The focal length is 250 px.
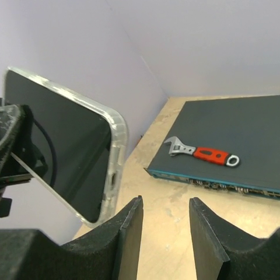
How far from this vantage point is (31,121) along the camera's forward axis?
0.202 metres

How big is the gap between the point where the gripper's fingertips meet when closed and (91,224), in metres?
0.051

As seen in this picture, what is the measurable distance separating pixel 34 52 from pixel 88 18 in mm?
208

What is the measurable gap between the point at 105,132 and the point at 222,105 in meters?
0.676

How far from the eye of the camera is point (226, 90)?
0.833 metres

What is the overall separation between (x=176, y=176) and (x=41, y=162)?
529 millimetres

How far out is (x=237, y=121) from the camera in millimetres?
674

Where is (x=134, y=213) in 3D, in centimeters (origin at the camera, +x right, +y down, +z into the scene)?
(-0.2, 3.2, 11.0)

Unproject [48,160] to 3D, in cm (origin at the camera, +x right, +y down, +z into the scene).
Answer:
(-6.5, 1.5, 19.0)

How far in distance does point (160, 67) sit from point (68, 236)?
66.4 centimetres

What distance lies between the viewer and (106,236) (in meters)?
0.084

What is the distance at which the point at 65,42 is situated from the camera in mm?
776

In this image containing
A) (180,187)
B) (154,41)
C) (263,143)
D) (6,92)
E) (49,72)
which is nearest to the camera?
(6,92)

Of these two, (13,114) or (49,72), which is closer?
(13,114)

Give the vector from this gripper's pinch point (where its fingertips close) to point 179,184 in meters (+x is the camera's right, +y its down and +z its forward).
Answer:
(0.098, 0.096, 0.561)

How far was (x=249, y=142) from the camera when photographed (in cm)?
60.3

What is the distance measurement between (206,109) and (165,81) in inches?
10.89

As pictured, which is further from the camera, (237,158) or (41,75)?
(41,75)

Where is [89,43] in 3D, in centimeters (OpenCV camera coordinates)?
(-15.6, -30.4, 82.4)

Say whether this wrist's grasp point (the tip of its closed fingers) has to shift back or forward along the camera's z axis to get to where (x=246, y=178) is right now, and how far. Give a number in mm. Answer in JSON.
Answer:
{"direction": "forward", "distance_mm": 397}

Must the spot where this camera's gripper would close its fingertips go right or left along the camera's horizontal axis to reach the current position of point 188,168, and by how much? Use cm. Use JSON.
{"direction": "right", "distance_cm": 11.5}

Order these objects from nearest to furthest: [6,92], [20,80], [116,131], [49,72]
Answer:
[116,131] < [20,80] < [6,92] < [49,72]

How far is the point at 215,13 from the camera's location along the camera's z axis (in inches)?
25.29

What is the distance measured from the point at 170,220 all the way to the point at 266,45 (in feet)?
1.699

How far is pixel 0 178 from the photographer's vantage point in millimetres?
249

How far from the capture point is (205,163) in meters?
0.640

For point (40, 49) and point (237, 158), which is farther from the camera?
point (40, 49)
